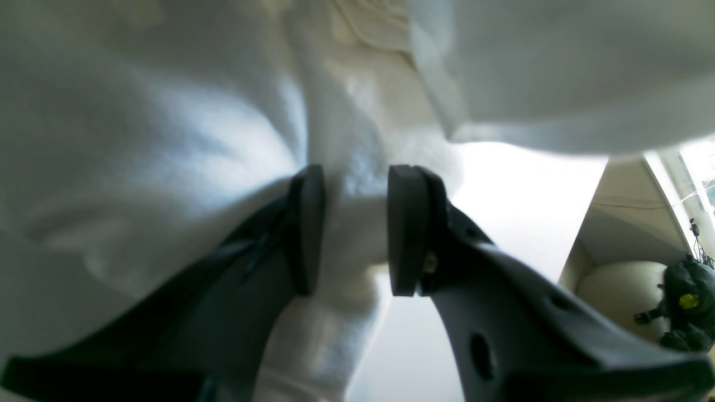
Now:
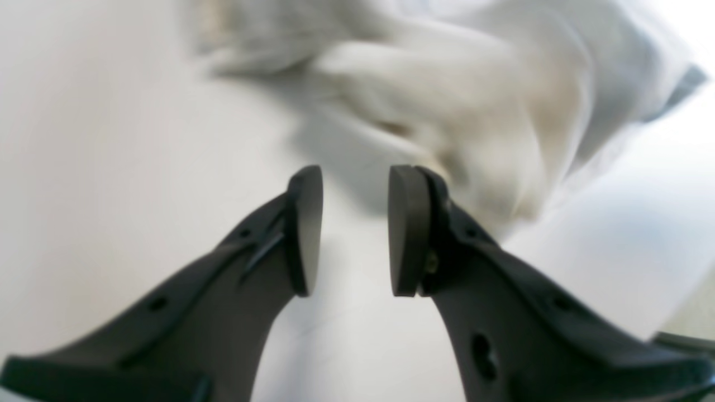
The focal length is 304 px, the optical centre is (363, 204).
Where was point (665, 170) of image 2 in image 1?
[506, 222]
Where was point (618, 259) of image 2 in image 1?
hidden
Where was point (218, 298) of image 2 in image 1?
on the gripper
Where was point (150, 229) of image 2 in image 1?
out of view
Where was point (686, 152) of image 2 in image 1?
[522, 200]
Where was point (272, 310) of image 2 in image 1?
on the gripper
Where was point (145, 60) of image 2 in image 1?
out of view
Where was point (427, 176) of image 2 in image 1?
on the gripper
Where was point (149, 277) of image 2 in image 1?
out of view
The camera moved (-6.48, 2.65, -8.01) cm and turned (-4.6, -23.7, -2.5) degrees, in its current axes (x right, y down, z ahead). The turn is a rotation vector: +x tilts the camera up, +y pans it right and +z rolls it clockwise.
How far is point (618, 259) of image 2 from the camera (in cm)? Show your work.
Same point in image 1: hidden, so can't triangulate
Estimated depth ≈ 19.0 cm
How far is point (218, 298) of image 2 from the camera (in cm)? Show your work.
Same point in image 1: it moves with the camera, so can't triangulate
Estimated depth ≈ 6.6 cm
